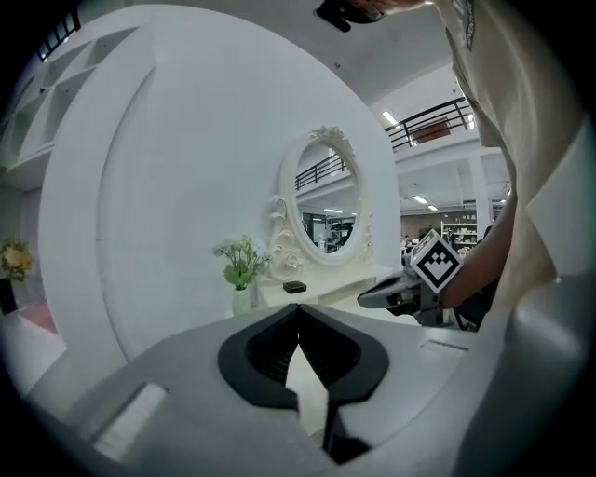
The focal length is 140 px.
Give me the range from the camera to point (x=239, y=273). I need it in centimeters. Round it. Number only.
37

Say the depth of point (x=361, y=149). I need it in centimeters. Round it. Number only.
86

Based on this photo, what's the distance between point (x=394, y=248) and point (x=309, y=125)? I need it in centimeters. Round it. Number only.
114

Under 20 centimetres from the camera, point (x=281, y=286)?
no

